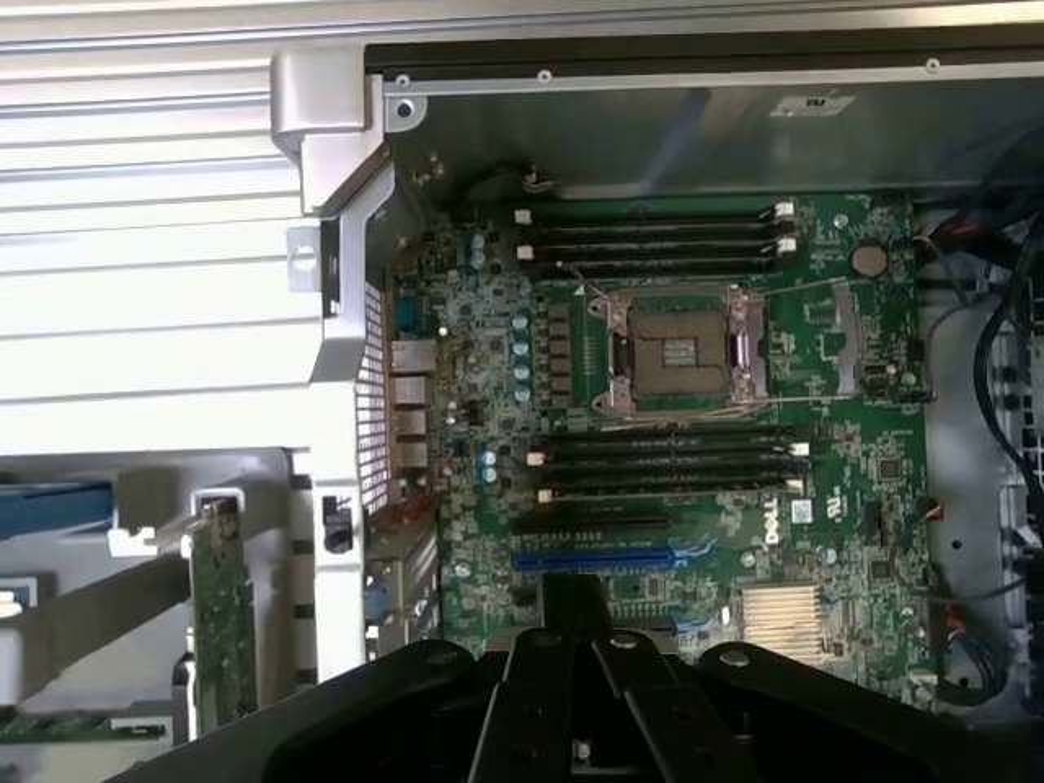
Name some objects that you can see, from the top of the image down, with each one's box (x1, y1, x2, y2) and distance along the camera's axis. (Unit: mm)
- black cable: [442, 160, 555, 215]; 339 mm
- green circuit board: [395, 194, 933, 706]; 370 mm
- black cable: [972, 219, 1044, 520]; 326 mm
- black RAM slot: [524, 256, 778, 281]; 368 mm
- black RAM slot: [542, 424, 799, 445]; 366 mm
- black RAM slot: [542, 476, 790, 501]; 365 mm
- green circuit board: [191, 499, 258, 734]; 333 mm
- black RAM slot: [511, 509, 670, 535]; 365 mm
- blue PCIe slot: [511, 540, 714, 573]; 363 mm
- black cable: [936, 630, 1008, 708]; 363 mm
- green circuit board: [0, 711, 166, 745]; 365 mm

